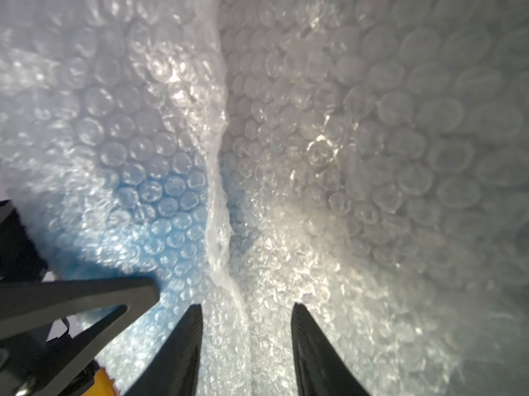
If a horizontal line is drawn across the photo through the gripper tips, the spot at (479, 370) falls below it.
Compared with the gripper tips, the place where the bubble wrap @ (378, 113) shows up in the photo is higher.
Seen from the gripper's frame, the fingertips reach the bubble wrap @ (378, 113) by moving 1.9 inches right, 3.0 inches up and 0.9 inches forward.
